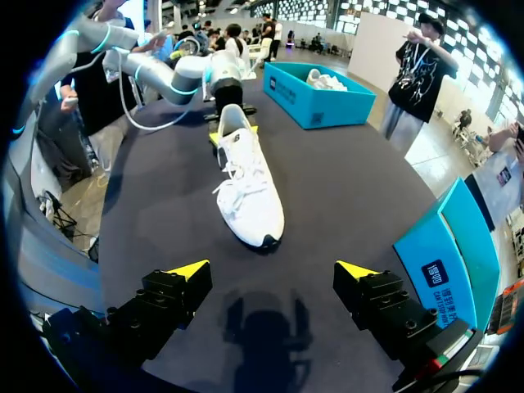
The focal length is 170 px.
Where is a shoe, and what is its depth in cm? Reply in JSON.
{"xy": [248, 201], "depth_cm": 25.6}
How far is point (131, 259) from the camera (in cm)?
24.6
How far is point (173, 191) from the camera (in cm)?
34.2
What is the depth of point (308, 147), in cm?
44.9
